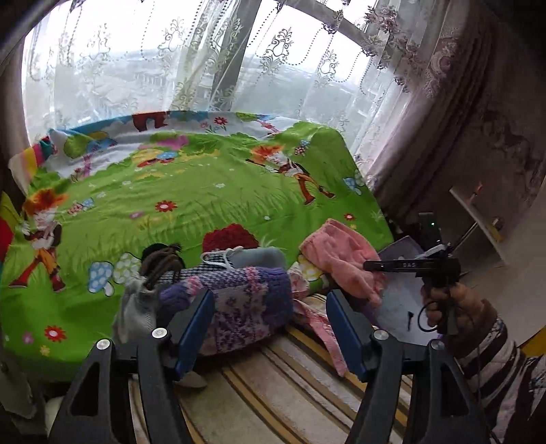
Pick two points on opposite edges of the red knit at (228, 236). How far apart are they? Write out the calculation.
True size ≈ 7.3 cm
Edge pixels: (202, 239), (253, 234)
Size in the image = √((253 - 202)² + (239 - 234)²) = 51 px
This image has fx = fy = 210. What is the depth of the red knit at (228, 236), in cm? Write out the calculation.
Depth = focal length × true size / size in the image = 210 × 7.3 / 51 = 30.1 cm
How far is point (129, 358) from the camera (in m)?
0.059
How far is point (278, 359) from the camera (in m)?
0.186
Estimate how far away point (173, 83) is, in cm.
46.6
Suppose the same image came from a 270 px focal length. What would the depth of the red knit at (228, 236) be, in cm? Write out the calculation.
Depth = focal length × true size / size in the image = 270 × 7.3 / 51 = 38.6 cm
